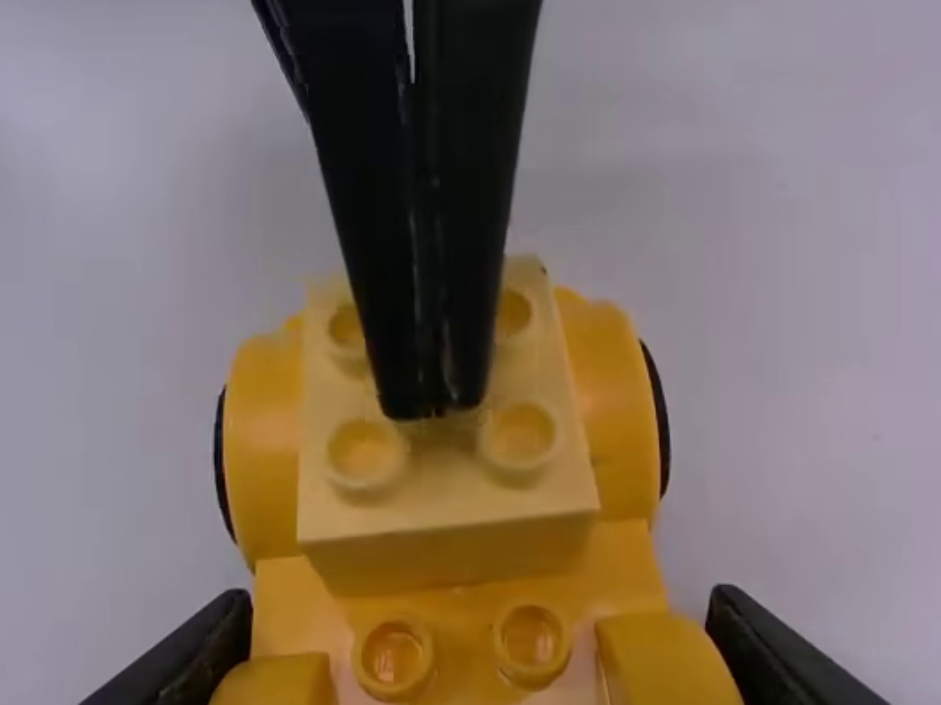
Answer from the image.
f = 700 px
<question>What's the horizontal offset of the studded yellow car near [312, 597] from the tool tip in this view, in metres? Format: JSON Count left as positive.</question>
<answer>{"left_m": 0.02}</answer>
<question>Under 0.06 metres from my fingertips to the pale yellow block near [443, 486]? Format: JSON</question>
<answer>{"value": true}</answer>
